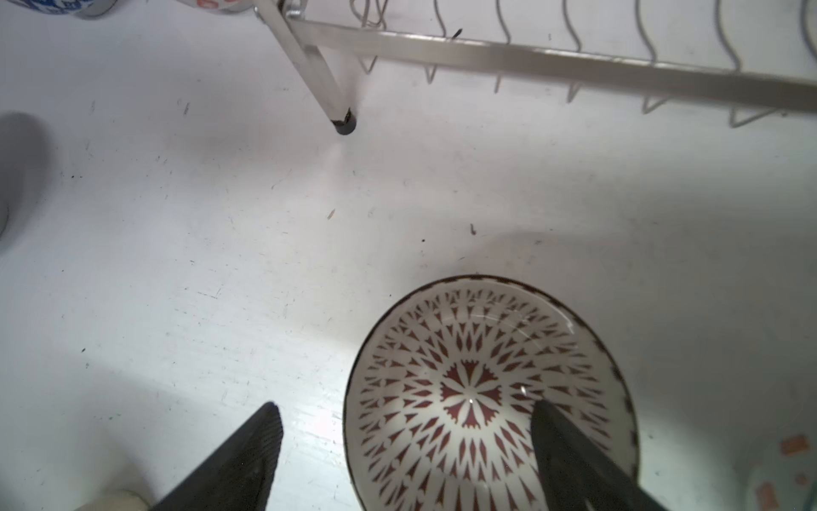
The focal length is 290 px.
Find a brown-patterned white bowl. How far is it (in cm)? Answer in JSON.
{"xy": [478, 346], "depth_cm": 16.4}
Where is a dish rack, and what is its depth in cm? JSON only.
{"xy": [631, 75], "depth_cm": 10.3}
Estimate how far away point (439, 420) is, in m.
0.16
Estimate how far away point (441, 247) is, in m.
0.18
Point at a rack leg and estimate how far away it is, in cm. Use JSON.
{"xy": [304, 55], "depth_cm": 14.6}
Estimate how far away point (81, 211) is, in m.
0.24
